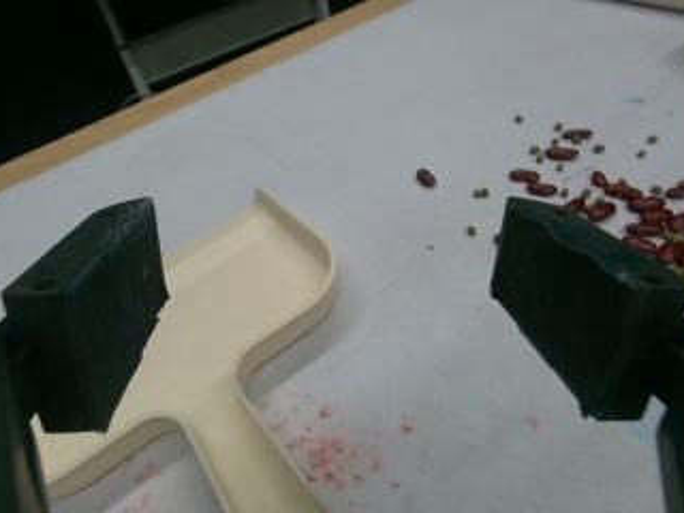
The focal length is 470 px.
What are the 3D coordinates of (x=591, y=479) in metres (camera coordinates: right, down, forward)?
(0.083, 0.075, 0.162)

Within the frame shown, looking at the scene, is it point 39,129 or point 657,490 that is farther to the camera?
point 39,129

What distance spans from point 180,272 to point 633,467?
0.217 m

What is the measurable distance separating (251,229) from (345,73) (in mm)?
200

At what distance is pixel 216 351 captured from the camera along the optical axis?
0.700 ft

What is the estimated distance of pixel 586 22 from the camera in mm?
400

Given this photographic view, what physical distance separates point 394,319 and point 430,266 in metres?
0.037

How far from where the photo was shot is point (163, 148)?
0.355 m

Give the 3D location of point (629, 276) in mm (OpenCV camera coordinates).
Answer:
(44, 3, 74)

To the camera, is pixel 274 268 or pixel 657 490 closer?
pixel 657 490

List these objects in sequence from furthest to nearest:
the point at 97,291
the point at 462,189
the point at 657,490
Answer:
the point at 462,189, the point at 657,490, the point at 97,291

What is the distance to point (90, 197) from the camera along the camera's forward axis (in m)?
0.321

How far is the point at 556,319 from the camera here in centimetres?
8.9

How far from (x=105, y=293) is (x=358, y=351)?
14.4cm

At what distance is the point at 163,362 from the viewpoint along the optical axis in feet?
0.699

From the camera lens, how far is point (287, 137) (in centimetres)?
34.1

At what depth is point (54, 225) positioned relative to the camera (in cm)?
30.4

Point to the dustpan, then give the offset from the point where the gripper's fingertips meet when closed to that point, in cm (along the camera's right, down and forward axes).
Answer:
(249, 289), offset (-4.5, 2.2, 13.0)
